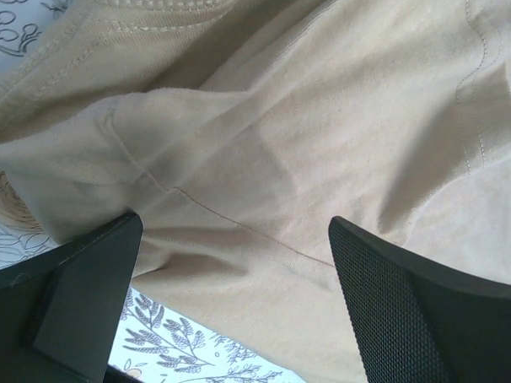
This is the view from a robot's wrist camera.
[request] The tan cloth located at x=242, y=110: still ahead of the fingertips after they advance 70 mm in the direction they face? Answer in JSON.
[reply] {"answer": false}
